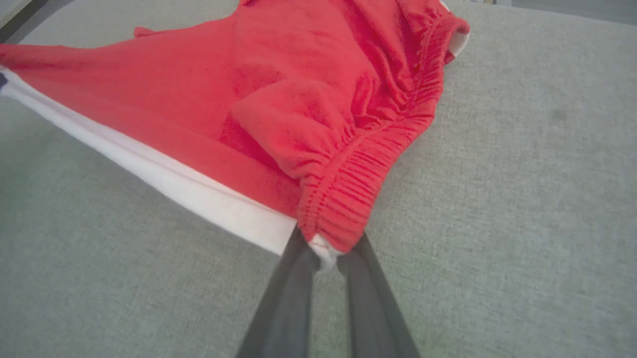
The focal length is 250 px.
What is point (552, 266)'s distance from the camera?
0.118 m

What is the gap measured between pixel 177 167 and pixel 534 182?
7.80 inches

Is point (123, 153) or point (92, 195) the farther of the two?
point (92, 195)

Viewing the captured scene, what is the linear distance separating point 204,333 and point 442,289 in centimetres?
12.9

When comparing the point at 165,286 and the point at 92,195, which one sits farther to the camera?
the point at 92,195

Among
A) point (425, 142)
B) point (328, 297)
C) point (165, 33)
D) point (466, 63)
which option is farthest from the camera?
point (165, 33)

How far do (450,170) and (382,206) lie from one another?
4.6cm

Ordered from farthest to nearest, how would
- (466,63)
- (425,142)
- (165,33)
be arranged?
(165,33)
(466,63)
(425,142)

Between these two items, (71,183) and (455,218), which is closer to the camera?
(455,218)

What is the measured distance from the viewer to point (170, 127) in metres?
0.154

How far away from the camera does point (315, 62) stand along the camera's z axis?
163 mm

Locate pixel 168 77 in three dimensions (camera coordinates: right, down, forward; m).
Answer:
(-0.119, -0.081, 0.193)

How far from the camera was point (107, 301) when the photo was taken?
150mm

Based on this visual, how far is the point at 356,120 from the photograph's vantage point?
0.144m

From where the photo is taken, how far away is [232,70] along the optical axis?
191 millimetres

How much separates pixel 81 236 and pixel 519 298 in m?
0.272

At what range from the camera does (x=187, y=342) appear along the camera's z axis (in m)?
0.133

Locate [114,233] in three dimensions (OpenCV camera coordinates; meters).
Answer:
(-0.140, 0.038, 0.165)

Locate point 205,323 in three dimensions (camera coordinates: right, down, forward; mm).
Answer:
(-62, 81, 135)

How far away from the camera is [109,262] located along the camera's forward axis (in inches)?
6.22

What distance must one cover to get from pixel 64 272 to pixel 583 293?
308mm

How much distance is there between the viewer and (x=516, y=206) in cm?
13.2

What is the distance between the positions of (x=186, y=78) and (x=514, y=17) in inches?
10.87
